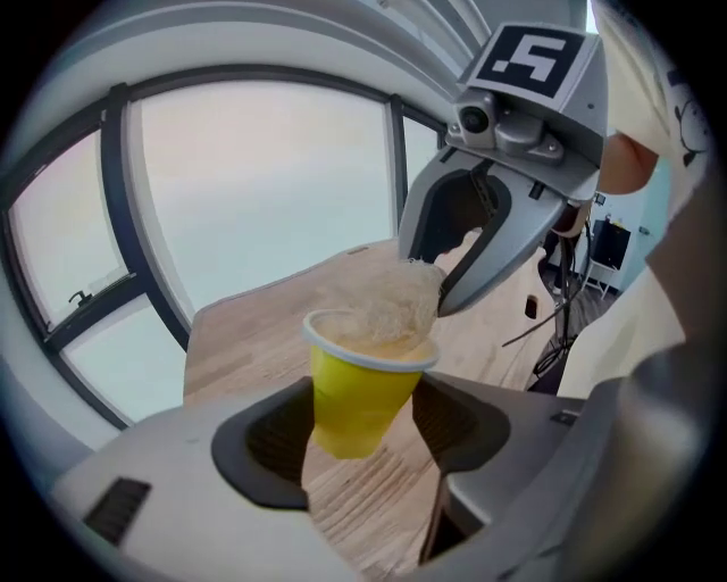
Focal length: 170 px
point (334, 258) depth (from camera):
710 millimetres
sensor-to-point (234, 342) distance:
318 millimetres
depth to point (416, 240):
115 millimetres
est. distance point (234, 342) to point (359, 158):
1227 millimetres
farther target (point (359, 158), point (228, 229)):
point (359, 158)
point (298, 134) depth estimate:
709 millimetres
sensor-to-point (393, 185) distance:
1250 millimetres
